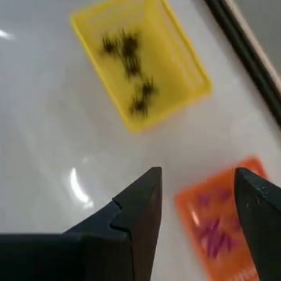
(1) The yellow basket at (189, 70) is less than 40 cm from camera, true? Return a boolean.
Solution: True
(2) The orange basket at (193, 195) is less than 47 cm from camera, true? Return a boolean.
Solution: True
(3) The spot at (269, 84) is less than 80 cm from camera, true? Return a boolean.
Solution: True
